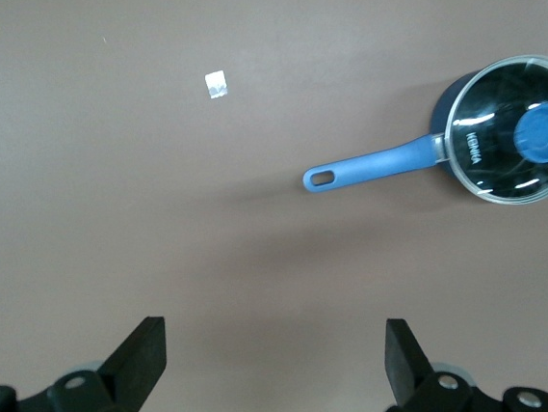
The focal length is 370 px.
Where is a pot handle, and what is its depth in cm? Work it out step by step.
Position in the image: (414, 155)
Endpoints: (304, 186), (437, 148)
Apparent size = √((437 − 304)² + (186 − 148)²) = 138 px
Actual size ≈ 16.5 cm
Distance = focal length × actual size ÷ apparent size = 370 × 16.5 ÷ 138 = 44.2 cm
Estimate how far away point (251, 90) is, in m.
0.504
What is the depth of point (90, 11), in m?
0.487
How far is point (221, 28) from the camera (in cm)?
49.1
